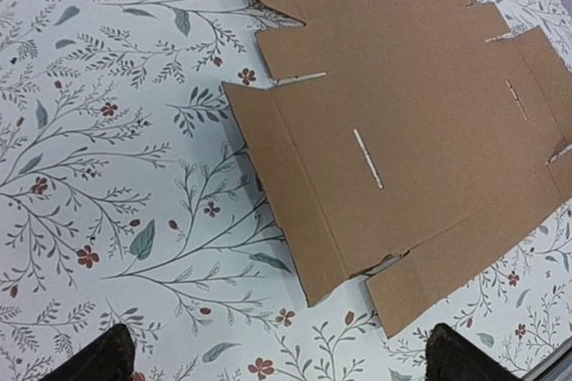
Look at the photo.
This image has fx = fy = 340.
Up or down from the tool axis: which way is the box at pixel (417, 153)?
You'd move down.
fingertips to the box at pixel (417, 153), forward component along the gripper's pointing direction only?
Approximately 232 mm.
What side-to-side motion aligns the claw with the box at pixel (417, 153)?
Around 133 mm to the right.
